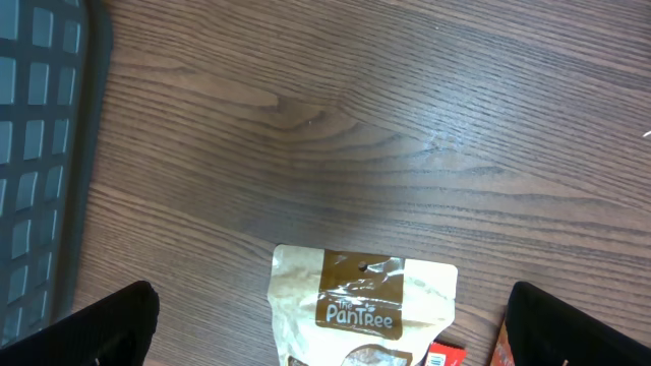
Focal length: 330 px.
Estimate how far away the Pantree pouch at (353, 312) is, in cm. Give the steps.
True size ≈ 15.3 cm
Endpoints: (270, 304), (451, 323)
Size in the image = √((451 - 270)² + (323 - 304)²) = 182 px
Distance from the camera = focal length × true size / size in the image = 330 × 15.3 / 182 = 27.7 cm
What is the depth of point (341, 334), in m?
0.270
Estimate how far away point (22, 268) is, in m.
0.239
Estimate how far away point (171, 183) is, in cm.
29.1
